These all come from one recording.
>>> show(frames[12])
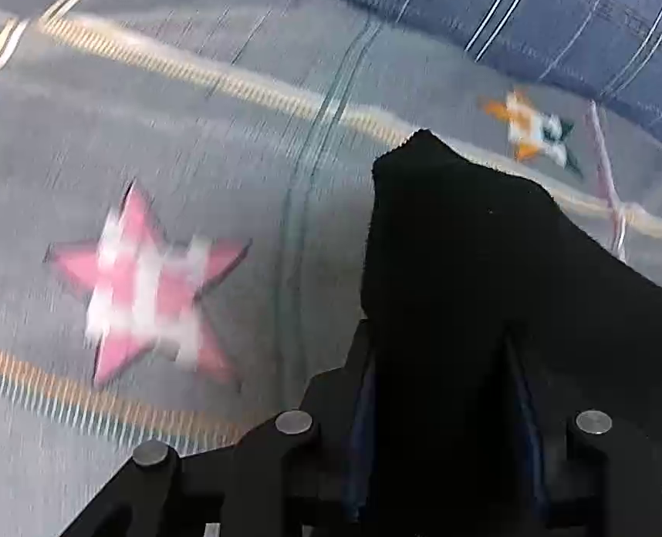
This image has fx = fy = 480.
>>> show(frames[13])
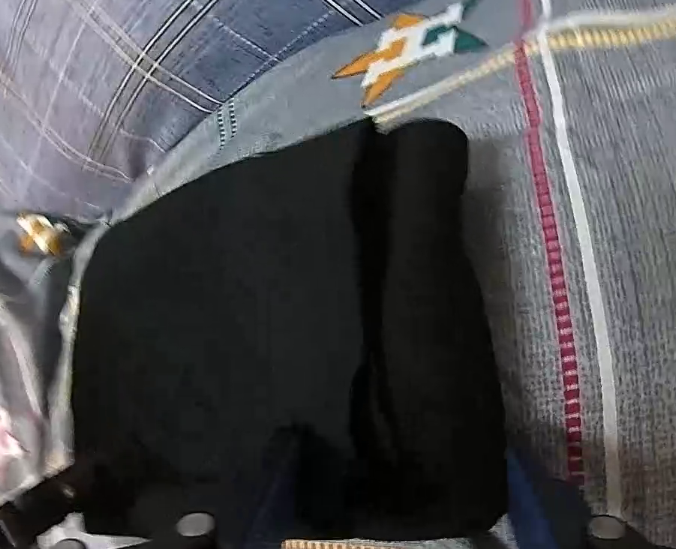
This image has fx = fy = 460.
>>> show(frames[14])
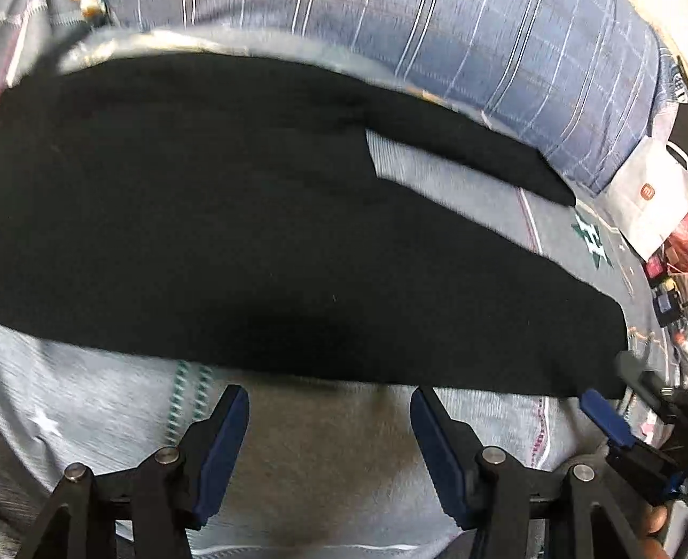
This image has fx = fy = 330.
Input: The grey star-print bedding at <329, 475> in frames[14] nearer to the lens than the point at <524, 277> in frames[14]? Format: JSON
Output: {"value": true}
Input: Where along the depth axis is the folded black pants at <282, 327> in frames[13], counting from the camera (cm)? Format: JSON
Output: {"value_cm": 13.6}
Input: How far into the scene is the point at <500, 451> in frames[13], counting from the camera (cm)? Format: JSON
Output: {"value_cm": 10.7}
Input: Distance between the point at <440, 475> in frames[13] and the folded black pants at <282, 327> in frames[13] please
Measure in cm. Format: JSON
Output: {"value_cm": 6.2}
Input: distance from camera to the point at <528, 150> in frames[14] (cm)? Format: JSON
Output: {"value_cm": 34.6}
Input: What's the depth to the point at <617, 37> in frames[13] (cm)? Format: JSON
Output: {"value_cm": 13.9}
